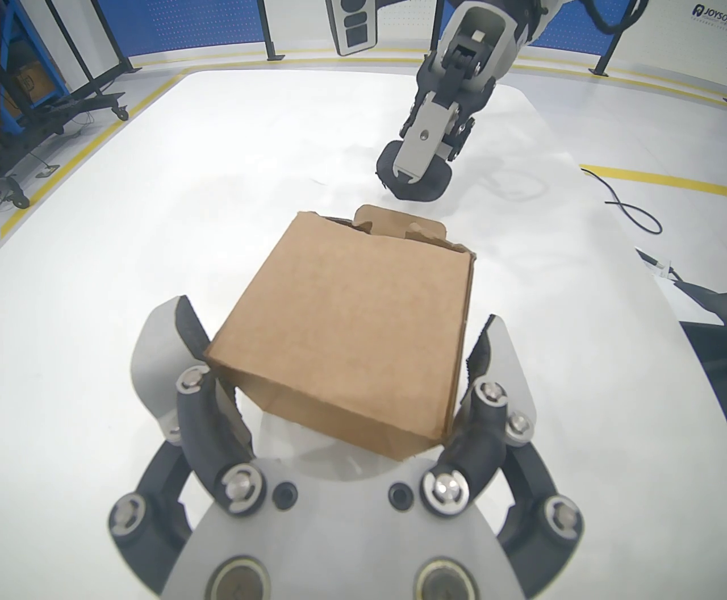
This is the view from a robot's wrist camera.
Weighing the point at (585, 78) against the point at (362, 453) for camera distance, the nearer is the point at (362, 453).
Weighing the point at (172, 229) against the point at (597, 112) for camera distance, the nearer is the point at (172, 229).
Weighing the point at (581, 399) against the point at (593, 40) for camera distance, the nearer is the point at (581, 399).
